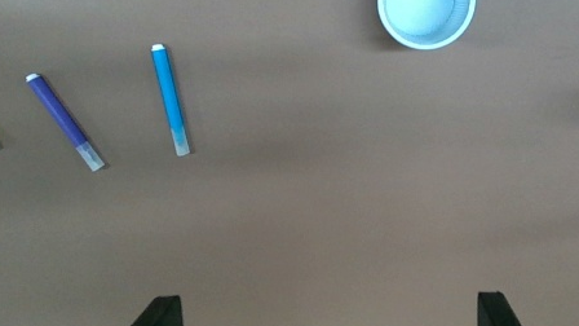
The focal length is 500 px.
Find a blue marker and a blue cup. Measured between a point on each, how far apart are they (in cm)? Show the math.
Blue marker: at (169, 98), depth: about 57.9 cm
Blue cup: at (425, 0), depth: about 55.1 cm
Difference across the image: about 31.2 cm
Depth difference = 57.9 - 55.1 = 2.8 cm
Straight-line distance = sqrt(difference across the image^2 + depth difference^2) = sqrt(31.2^2 + 2.8^2) = 31.3 cm
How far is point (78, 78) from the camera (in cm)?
58.6
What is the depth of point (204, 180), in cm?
61.6
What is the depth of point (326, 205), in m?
0.622
